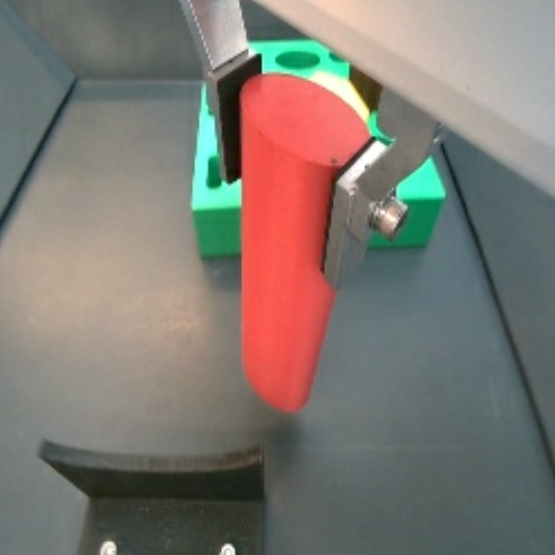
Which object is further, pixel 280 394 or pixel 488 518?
pixel 488 518

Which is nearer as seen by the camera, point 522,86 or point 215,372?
point 522,86

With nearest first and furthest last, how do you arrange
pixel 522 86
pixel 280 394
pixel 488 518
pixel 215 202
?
1. pixel 522 86
2. pixel 280 394
3. pixel 488 518
4. pixel 215 202

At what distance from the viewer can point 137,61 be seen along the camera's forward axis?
0.481 meters

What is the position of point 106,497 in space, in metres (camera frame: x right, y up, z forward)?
(-0.116, -0.112, 0.232)

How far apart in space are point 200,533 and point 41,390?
159 millimetres

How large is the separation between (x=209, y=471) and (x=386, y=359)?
0.549 ft

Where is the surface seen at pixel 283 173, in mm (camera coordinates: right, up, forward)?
(2, 29, 131)

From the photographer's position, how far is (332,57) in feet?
1.456

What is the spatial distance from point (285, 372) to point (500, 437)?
0.601ft

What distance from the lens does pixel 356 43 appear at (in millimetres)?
78

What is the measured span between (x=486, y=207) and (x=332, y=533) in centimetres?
28.1

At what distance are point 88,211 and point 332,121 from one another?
322 millimetres

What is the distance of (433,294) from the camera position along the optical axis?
328mm

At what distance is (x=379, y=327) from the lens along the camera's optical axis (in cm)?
31.0

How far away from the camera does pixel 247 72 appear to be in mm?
147

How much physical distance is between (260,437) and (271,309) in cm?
11.7

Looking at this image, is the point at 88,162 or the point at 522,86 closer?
the point at 522,86

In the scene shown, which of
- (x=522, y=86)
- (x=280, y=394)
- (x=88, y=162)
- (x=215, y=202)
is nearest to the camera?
(x=522, y=86)

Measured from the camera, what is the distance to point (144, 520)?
0.228 meters

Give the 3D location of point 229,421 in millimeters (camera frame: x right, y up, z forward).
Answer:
(-37, -83, 268)

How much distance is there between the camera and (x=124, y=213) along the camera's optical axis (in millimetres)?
370

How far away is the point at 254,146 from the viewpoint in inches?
5.34
